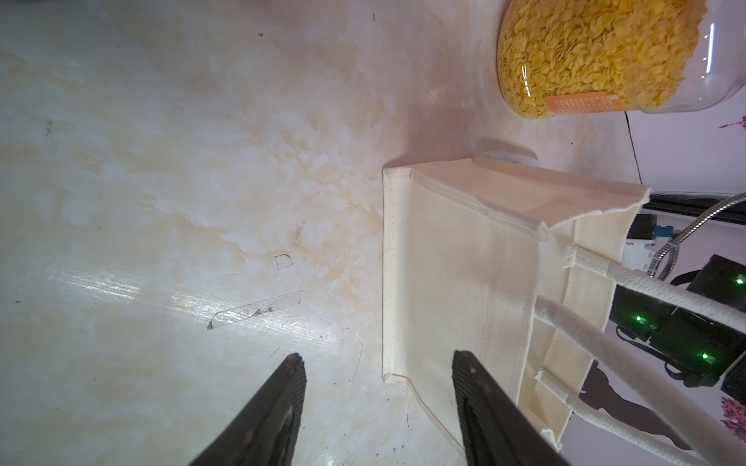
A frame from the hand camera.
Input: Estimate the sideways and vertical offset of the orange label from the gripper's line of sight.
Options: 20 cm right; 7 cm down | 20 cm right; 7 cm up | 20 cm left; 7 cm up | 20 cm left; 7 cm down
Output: 20 cm right; 7 cm up
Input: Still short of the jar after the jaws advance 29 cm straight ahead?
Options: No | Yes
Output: No
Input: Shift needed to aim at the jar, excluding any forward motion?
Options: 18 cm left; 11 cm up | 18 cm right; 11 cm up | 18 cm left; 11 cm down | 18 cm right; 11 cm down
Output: 18 cm right; 11 cm up
